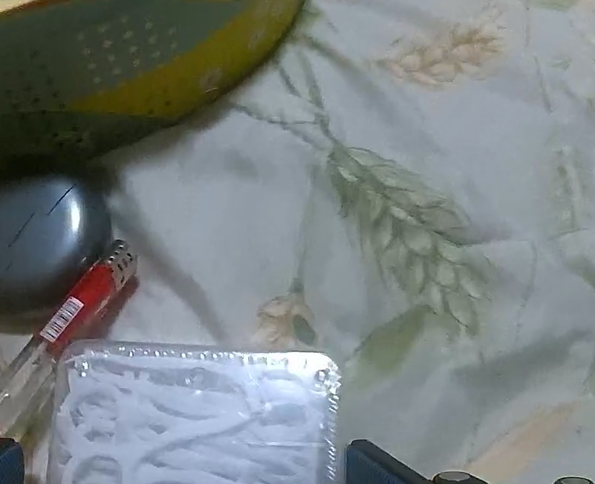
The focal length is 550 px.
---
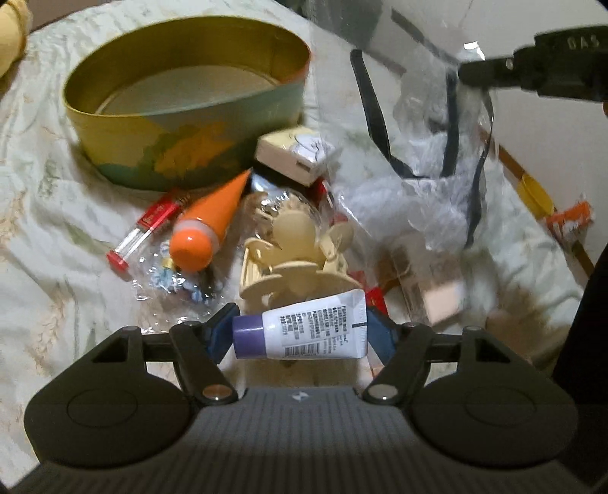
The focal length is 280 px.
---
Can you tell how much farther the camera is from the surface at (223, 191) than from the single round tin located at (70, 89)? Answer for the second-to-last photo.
around 0.028 meters
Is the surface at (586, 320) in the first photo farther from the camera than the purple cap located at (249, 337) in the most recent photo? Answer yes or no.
yes
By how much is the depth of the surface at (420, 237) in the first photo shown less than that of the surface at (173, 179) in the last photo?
0.062 meters
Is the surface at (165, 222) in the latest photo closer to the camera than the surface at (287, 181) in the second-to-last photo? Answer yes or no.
no
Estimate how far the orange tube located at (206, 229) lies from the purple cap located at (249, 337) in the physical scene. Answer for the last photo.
around 0.085 meters
